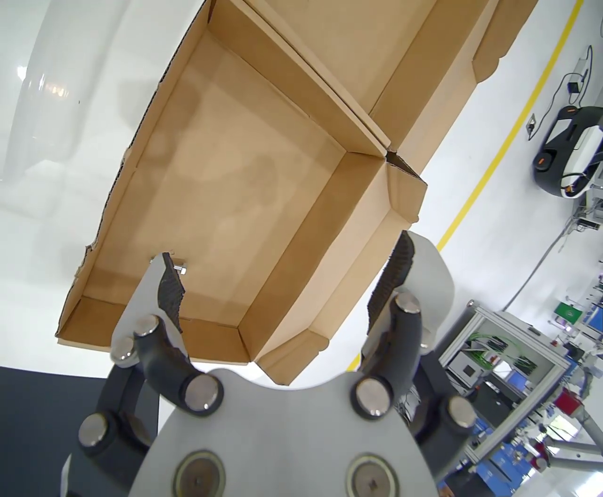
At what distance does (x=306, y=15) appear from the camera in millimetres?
215

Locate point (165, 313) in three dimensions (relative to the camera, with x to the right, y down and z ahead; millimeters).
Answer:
(-47, 27, 87)

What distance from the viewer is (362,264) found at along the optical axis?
18.08 inches

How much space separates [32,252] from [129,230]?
3.63 inches

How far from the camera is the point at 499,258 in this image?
2122 millimetres

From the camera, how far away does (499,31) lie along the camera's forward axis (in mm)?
312

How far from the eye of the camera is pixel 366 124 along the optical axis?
0.223 metres

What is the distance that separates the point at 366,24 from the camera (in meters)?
0.241

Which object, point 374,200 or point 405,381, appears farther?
point 374,200

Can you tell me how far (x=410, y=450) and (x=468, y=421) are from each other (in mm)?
29

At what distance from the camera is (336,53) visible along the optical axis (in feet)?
0.796

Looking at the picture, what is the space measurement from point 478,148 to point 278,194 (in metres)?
1.774

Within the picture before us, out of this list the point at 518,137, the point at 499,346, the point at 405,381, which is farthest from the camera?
the point at 499,346

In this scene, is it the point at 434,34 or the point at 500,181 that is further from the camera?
the point at 500,181

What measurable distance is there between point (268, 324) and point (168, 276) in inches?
8.77

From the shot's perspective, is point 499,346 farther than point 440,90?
Yes

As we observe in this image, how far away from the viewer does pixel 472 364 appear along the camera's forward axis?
2.161 m

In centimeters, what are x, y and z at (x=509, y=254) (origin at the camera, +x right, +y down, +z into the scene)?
(232.4, 12.8, 217.7)

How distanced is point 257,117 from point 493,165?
2.033 metres

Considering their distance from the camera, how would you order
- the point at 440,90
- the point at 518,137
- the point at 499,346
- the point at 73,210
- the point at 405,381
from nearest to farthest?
1. the point at 405,381
2. the point at 73,210
3. the point at 440,90
4. the point at 518,137
5. the point at 499,346

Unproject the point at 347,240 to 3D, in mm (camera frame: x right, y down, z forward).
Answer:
(81, -2, 310)

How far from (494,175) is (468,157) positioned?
1.327ft

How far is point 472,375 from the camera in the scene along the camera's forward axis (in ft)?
6.989
